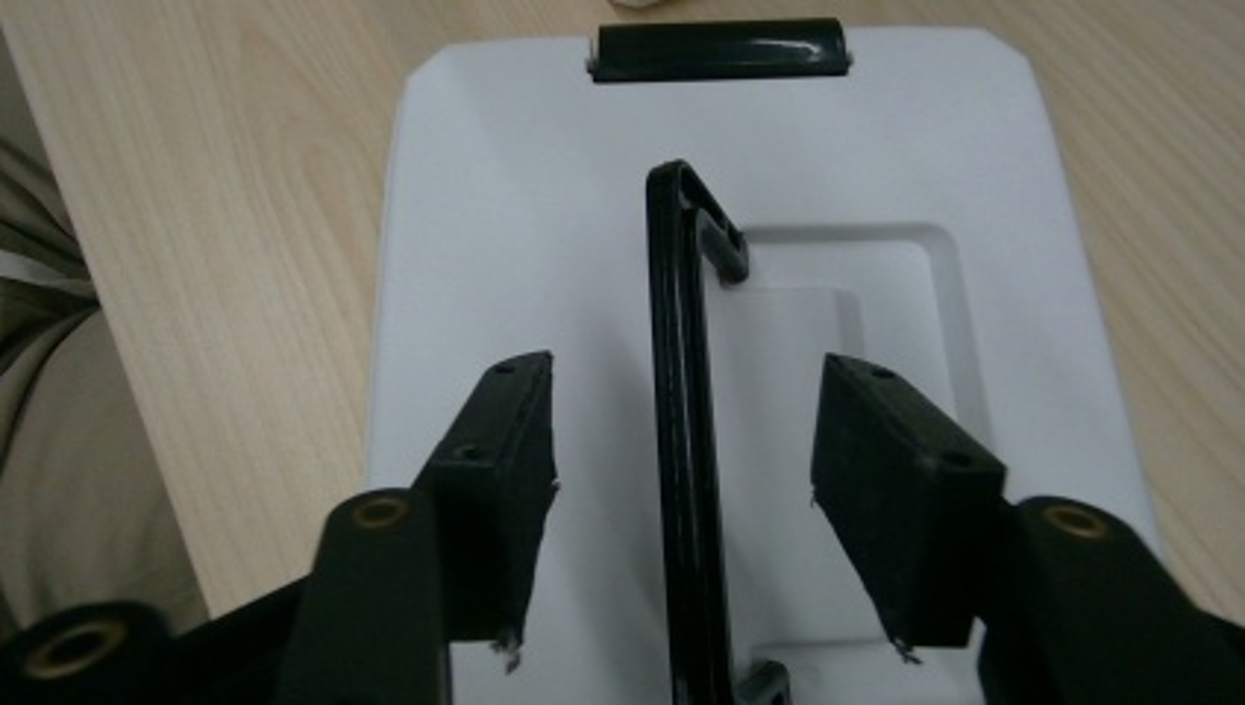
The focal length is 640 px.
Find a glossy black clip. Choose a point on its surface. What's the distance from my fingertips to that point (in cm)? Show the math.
Where the fingertips would meet: pixel (672, 389), depth ≈ 11.2 cm
Glossy black clip: pixel (720, 48), depth ≈ 17.3 cm
Ahead = object depth - fingertip depth = 17.3 - 11.2 = 6.1 cm
Right of the fingertips ≈ 1.8 cm
Down from the fingertips ≈ -8.9 cm
Total distance = sqrt(ahead^2 + right^2 + down^2) = sqrt(6.1^2 + 1.8^2 + (-8.9)^2) = 10.9 cm
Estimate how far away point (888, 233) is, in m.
0.166
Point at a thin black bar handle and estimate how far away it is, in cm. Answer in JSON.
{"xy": [676, 442], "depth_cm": 10.7}
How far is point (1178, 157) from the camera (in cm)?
19.8
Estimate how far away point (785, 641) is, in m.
0.140
